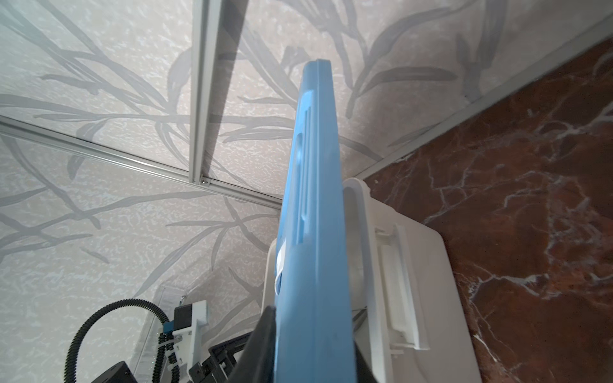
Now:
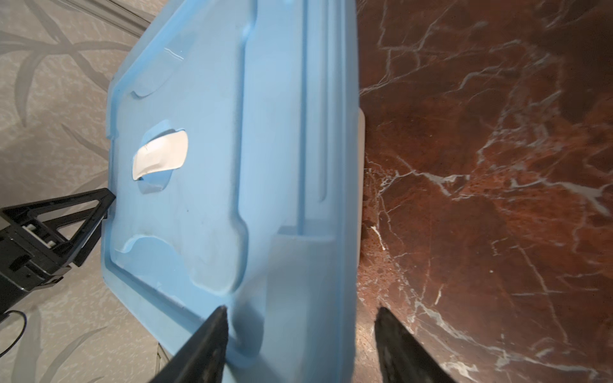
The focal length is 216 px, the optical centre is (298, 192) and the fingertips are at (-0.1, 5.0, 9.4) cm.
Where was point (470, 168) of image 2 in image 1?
[545, 267]
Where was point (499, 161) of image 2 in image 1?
[568, 258]
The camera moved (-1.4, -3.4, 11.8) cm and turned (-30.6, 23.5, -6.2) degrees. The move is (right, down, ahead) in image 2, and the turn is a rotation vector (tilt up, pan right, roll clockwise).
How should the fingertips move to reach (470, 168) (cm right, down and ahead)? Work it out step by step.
Match in image 1: (545, 267)
Lens distortion: small
Without the rotation = (545, 267) rotated by (30.6, -23.5, 6.2) degrees = (393, 158)
Shift in x = 393 - 470 = -77 px
Pixels from centre = 393 - 298 = 95 px
Depth = (focal length · move right - pixels from centre · move ahead) / shift = (216 · (-1.4) - 95 · 11.8) / (-77) = (-302.4 - 1121) / (-77) = -1423.4 / (-77) = 18.5 cm
Right of the camera = (x - centre x) · depth / focal length = (470 - 298) · 18.5 / 216 = 14.7 cm
Down from the camera = (y - centre y) · depth / focal length = (168 - 192) · 18.5 / 216 = -2.1 cm
From the fingertips = (right, down, depth) - fingertips = (14.7, -2.1, 18.5) - (-0.1, 5.0, 9.4) = (14.8, -7.1, 9.1) cm
Between the fingers? no
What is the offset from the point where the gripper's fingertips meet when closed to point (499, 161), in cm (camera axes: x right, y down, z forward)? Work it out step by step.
Match in image 1: (568, 258)
Lens distortion: small
Without the rotation = (568, 258) rotated by (30.6, -23.5, 6.2) degrees = (408, 153)
Shift in x = 408 - 499 = -91 px
Pixels from centre = 408 - 298 = 110 px
Depth = (focal length · move right - pixels from centre · move ahead) / shift = (216 · (-1.4) - 110 · 11.8) / (-91) = (-302.4 - 1298) / (-91) = -1600.4 / (-91) = 17.6 cm
Right of the camera = (x - centre x) · depth / focal length = (499 - 298) · 17.6 / 216 = 16.4 cm
Down from the camera = (y - centre y) · depth / focal length = (161 - 192) · 17.6 / 216 = -2.5 cm
From the fingertips = (right, down, depth) - fingertips = (16.4, -2.5, 17.6) - (-0.1, 5.0, 9.4) = (16.5, -7.5, 8.2) cm
Between the fingers? no
